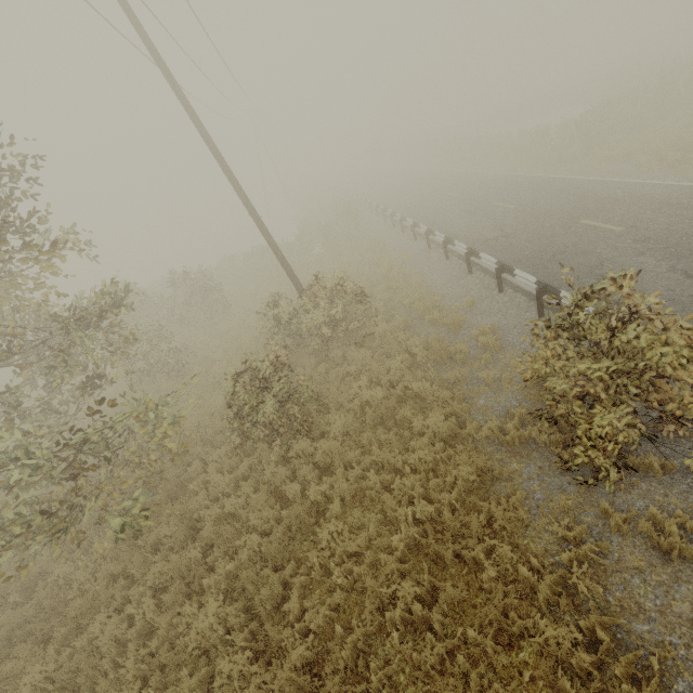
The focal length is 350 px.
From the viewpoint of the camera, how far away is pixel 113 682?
544 centimetres

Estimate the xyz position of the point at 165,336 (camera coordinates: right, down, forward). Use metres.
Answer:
(-7.57, -0.43, 14.45)

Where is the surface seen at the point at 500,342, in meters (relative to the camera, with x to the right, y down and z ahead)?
(3.97, -0.10, 8.91)

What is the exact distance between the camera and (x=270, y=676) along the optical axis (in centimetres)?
472

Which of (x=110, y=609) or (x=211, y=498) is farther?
(x=211, y=498)

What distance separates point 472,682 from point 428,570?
1441 mm

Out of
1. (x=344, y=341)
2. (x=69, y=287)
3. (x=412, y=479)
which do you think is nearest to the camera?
(x=412, y=479)

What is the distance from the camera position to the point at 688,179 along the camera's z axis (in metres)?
12.5

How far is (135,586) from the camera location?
6863mm

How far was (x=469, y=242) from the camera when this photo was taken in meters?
14.6

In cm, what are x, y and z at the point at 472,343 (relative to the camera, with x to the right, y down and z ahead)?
(338, -7, 930)

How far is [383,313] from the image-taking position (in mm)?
12188

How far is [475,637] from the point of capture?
4445 millimetres

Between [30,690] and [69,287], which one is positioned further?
[69,287]

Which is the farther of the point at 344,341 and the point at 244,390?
the point at 344,341

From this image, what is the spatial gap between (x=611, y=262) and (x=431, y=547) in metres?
9.15

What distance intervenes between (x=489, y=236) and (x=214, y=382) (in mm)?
12395

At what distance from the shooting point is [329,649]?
16.5 feet

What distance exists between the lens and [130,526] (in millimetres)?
5957

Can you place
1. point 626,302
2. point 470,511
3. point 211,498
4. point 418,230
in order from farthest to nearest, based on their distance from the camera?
point 418,230, point 211,498, point 470,511, point 626,302

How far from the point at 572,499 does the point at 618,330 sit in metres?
2.61

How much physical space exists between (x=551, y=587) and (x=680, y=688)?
4.18ft
